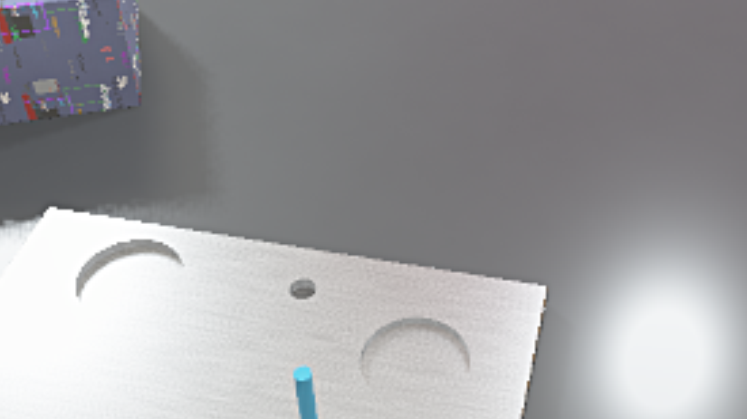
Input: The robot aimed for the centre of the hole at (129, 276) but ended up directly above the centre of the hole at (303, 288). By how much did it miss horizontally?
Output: 71 mm
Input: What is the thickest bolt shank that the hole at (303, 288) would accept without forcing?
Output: 11 mm
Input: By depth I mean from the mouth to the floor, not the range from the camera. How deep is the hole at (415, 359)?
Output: 4 mm
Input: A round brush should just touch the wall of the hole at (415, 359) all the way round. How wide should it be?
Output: 41 mm
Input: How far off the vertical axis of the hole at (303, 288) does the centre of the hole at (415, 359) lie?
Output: 58 mm
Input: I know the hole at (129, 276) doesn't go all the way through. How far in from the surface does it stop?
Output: 5 mm
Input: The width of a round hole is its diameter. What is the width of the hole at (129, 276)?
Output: 43 mm
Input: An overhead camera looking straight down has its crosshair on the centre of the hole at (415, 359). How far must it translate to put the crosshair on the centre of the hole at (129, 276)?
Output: 123 mm
